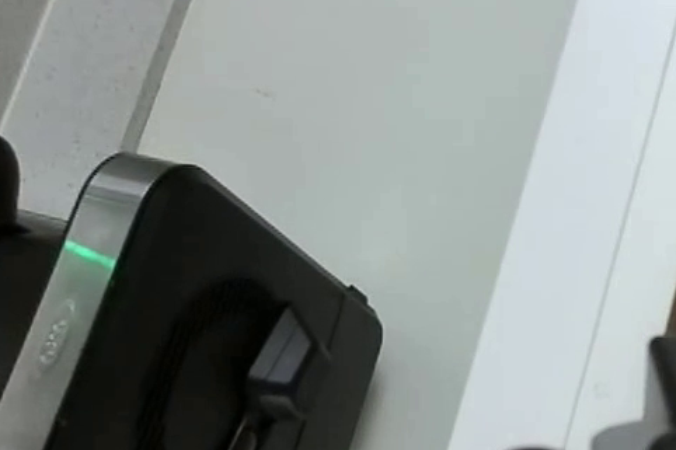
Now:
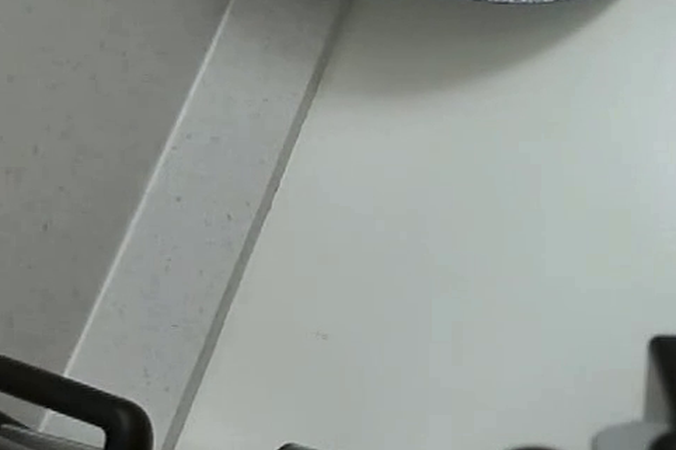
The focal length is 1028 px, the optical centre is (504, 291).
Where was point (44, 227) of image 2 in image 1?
out of view
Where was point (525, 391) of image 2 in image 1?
[482, 147]
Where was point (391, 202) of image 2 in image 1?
out of view
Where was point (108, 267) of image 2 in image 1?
[33, 26]
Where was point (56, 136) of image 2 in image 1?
out of view
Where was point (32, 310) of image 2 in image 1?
out of view
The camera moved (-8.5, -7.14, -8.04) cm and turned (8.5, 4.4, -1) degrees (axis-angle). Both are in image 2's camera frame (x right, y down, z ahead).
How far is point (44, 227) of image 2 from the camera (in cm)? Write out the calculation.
In image 1: out of view, so can't triangulate
Depth by eye ~ 75.6 cm
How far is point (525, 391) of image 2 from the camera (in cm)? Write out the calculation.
In image 1: (482, 147)
Lens distortion: small
With the camera's turn undone = (482, 147) rotated by (-8.5, -4.4, 1) degrees = (404, 299)
Shift in x = 404 - 525 = -121 px
Pixels from centre = 404 - 504 = -100 px
Depth = (focal length * move right - pixels from centre * move ahead) / shift = (1028 * (-8.5) - (-100) * (-8.04)) / (-121) = (-8738 - 804) / (-121) = -9542 / (-121) = 78.9 cm
